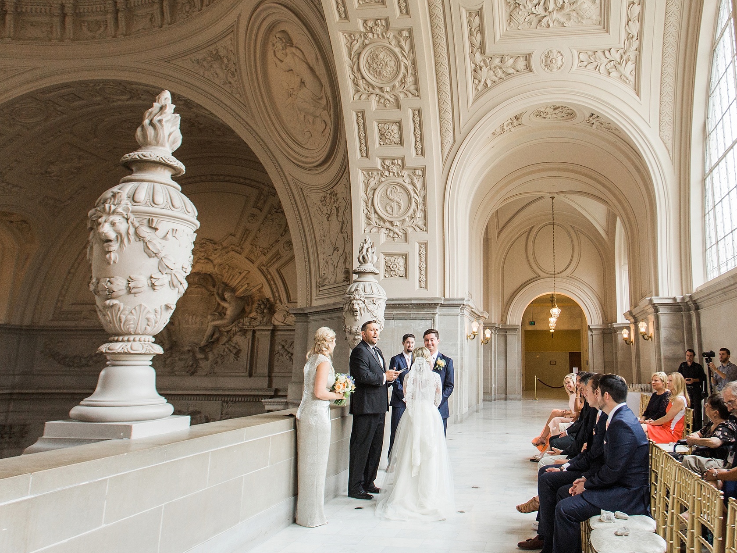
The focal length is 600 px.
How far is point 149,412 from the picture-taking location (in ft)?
12.9

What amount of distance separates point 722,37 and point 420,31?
533 centimetres

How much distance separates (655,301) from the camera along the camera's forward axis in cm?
1290

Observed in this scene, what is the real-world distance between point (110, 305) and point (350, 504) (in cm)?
303

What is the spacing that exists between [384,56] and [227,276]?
983 centimetres

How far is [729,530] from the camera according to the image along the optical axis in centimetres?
278

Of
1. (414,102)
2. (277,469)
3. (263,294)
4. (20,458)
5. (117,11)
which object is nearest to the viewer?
(20,458)

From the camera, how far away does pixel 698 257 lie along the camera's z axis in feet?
40.5

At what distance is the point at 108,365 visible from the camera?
4041 mm

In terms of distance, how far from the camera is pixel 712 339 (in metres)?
11.4

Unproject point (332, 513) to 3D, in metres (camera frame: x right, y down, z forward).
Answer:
(-0.31, 2.04, 5.38)

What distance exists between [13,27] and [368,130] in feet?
30.0

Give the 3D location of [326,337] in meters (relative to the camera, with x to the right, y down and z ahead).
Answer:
(-0.34, 0.49, 4.99)

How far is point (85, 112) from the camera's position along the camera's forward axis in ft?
53.1

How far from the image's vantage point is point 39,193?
1850 cm

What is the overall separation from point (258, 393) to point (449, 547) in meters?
14.3

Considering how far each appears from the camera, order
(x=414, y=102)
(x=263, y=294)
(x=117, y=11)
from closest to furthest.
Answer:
(x=414, y=102), (x=117, y=11), (x=263, y=294)

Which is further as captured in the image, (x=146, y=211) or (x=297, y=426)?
(x=297, y=426)

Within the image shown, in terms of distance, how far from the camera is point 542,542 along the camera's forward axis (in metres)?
4.31

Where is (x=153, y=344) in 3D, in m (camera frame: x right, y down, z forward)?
(-1.44, 0.45, 4.13)

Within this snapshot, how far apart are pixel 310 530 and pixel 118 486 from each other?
2171mm

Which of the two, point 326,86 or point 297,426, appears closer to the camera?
point 297,426
